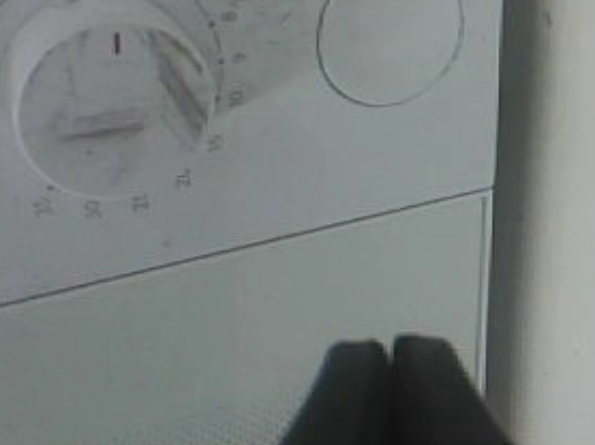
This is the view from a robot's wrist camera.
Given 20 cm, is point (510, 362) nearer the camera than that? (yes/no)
No.
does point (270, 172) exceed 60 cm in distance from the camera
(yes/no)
No.
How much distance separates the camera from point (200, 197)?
About 23.4 cm.
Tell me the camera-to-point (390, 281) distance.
About 26.5 cm.
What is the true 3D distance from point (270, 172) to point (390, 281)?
About 4.8 cm.
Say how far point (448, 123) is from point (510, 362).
About 9.6 cm.
